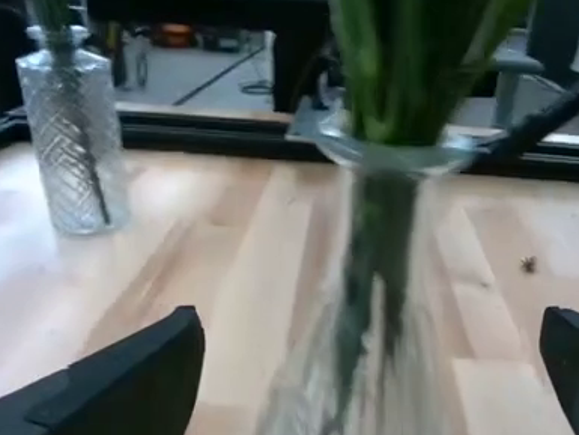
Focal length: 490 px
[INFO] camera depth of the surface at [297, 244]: 35.2 cm.
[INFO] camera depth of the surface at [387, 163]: 9.8 cm.
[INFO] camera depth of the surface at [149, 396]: 8.1 cm.
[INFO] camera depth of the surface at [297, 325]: 27.0 cm.
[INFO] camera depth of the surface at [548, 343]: 9.9 cm.
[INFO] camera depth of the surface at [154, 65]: 495.7 cm.
